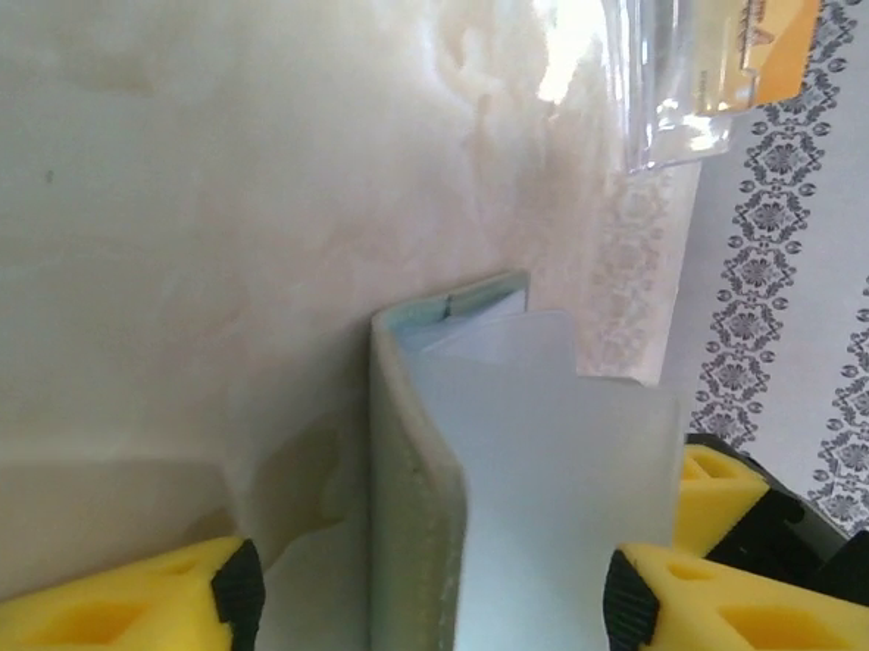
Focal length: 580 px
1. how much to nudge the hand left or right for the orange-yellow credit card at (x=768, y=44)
right 16.2 centimetres
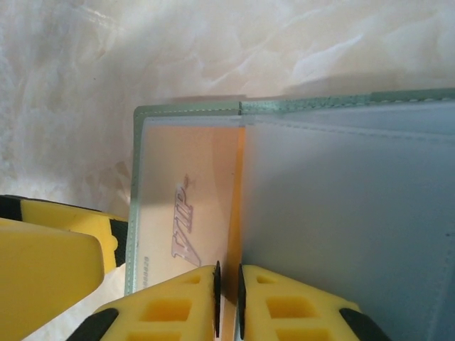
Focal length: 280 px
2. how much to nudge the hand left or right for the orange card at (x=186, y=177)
left 1.7 centimetres
